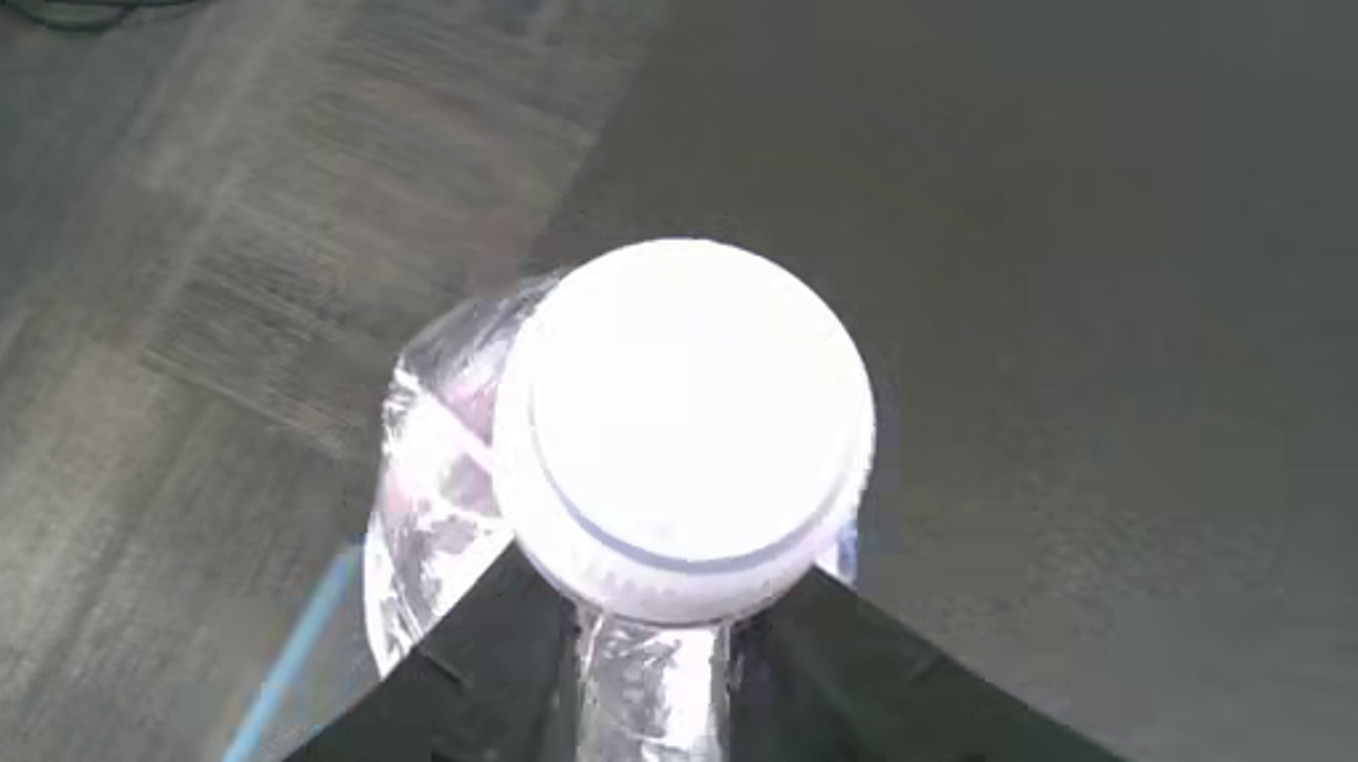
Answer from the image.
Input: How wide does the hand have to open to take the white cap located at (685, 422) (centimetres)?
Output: about 2.9 cm
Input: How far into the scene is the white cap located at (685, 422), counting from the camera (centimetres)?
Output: about 7.9 cm
